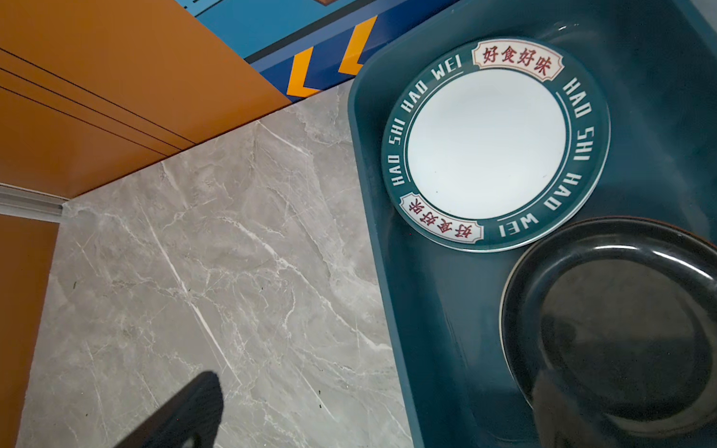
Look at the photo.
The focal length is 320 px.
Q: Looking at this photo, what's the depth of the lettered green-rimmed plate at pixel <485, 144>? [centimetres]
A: 27.5
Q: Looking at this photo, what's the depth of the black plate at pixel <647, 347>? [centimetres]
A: 20.8
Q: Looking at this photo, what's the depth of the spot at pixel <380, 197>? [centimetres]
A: 28.9
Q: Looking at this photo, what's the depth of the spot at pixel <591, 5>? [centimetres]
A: 25.7
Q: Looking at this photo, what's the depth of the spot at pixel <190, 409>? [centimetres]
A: 8.6
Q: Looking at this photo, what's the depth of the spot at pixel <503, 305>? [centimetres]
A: 24.5
